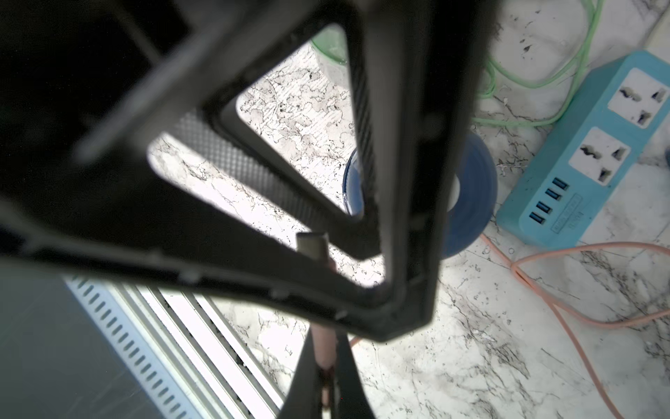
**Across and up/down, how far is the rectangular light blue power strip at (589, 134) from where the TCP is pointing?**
right by 21.3 cm, then up by 4.9 cm

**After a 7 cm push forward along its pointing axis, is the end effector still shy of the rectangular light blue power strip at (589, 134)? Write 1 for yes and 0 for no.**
1

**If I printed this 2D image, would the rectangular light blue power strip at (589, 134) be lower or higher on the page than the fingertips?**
higher

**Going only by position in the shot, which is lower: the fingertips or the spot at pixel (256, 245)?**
the fingertips

